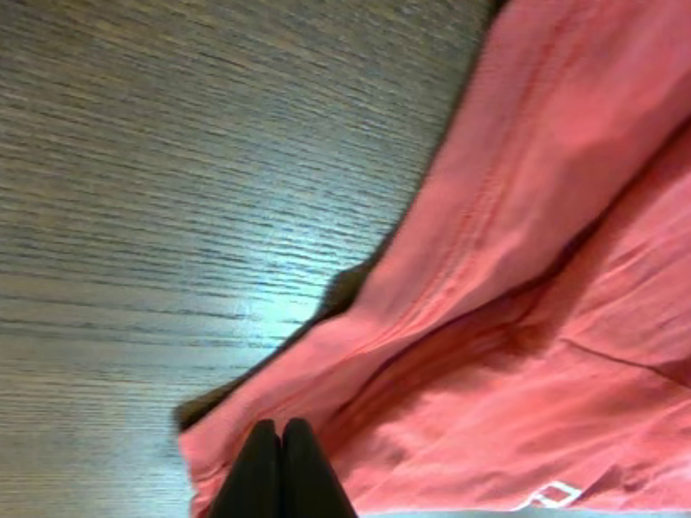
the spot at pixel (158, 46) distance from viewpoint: 102 mm.
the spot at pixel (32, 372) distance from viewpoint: 138 mm.
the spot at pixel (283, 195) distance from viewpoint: 134 mm.
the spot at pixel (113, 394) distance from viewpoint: 154 mm.
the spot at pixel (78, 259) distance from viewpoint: 123 mm.
